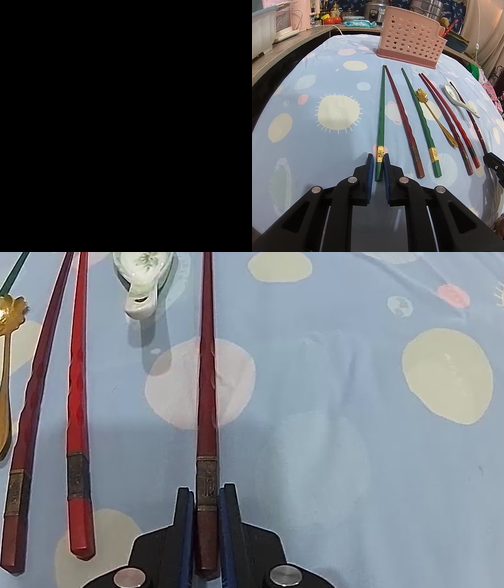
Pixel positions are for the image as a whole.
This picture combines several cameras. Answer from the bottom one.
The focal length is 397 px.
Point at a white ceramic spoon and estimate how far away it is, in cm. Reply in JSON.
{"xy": [144, 254], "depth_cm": 22.6}
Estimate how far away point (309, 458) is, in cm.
13.3
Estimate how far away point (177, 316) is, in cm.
18.9
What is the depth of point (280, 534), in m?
0.118
